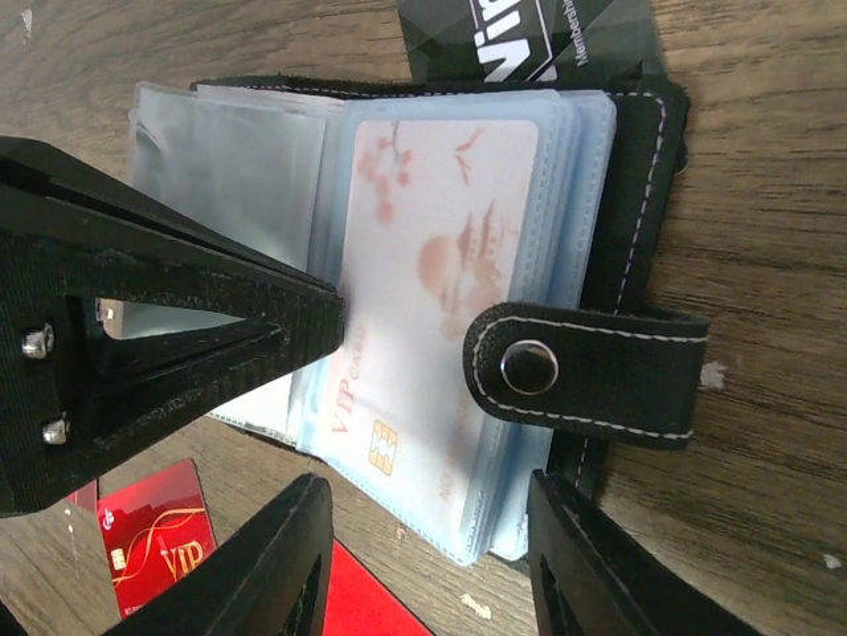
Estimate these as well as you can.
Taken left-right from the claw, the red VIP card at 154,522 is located 4.3 inches to the left.
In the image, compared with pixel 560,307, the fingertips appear lower.
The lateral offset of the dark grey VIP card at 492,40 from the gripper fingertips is 0.5 inches to the right.
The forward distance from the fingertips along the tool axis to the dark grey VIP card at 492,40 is 2.4 inches.
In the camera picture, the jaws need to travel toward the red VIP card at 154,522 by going down.
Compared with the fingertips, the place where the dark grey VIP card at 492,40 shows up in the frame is higher.
